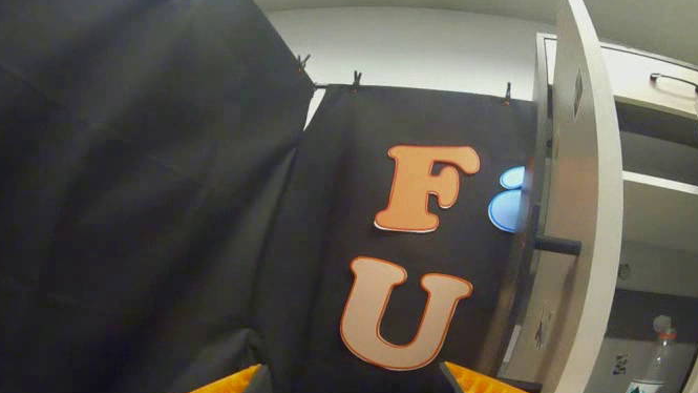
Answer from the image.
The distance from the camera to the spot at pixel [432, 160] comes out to 37.2 inches.
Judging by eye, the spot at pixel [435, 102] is 40.7 inches from the camera.
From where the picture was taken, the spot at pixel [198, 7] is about 22.0 inches away.
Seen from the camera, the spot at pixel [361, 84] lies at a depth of 47.3 inches.
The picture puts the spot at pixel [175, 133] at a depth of 22.5 inches.
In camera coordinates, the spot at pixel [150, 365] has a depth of 19.8 inches.
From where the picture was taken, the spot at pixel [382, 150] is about 39.6 inches away.
